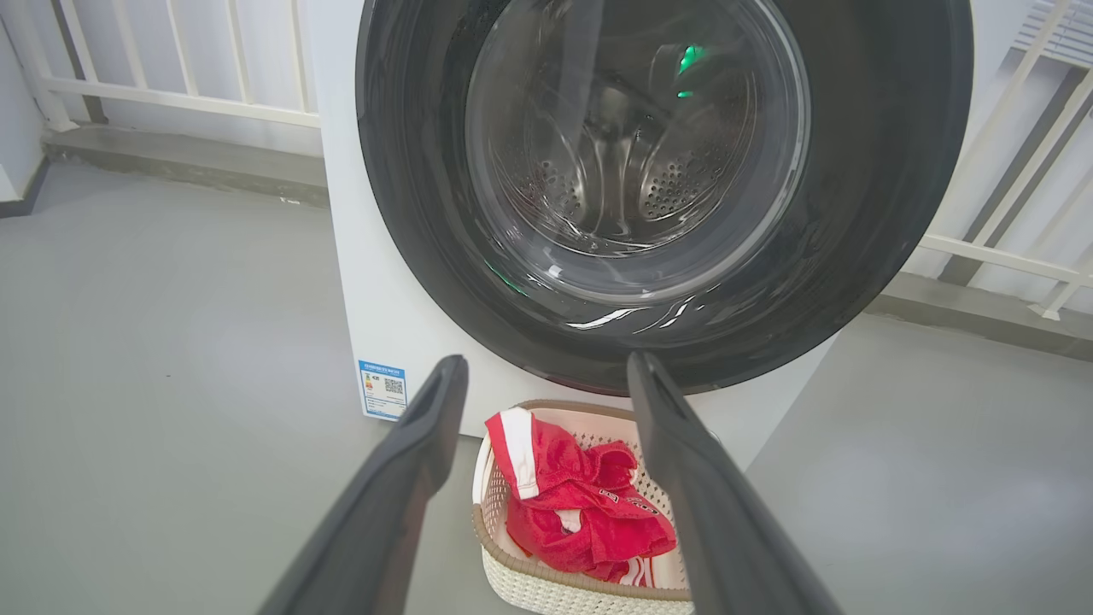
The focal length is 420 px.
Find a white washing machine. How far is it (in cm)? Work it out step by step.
Location: (639, 173)
Edge pixels: (336, 233), (921, 233)
Size in pixels = 921 − 336 = 585 px
Real size ≈ 58.6 cm
Depth = focal length × real size / size in pixels = 420 × 58.6 / 585 = 42.1 cm
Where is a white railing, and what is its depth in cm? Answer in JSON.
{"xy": [290, 116], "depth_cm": 132.7}
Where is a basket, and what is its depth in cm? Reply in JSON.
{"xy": [552, 592], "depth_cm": 42.3}
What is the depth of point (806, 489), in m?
0.725
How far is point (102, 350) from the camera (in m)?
0.736
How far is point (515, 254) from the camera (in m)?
0.489
